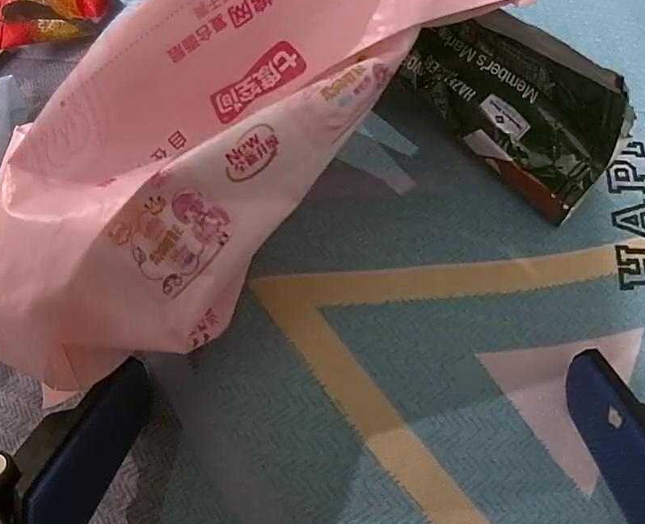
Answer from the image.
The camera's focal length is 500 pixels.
<question>Ranking the point at x=220, y=199 and the point at x=440, y=219 by distance from the camera, which comes out farther?</question>
<answer>The point at x=440, y=219.</answer>
<question>Please report the distance between the lens and the point at x=226, y=123.</question>
<answer>8.9 cm.</answer>
<question>whether the point at x=306, y=24 is farther from the viewer than the point at x=462, y=282</question>
<answer>No.</answer>
<question>Let me check the distance from the point at x=226, y=123 to the point at x=462, y=282.</question>
<answer>7.1 cm.</answer>
<question>Need depth of the point at x=237, y=53 from the camera.</question>
<answer>9.0 cm.</answer>
<question>The point at x=464, y=480 — depth?</question>
<answer>9.8 cm.</answer>
<question>How far is the point at x=220, y=199 from the point at x=306, y=24?</question>
<answer>3.9 cm.</answer>
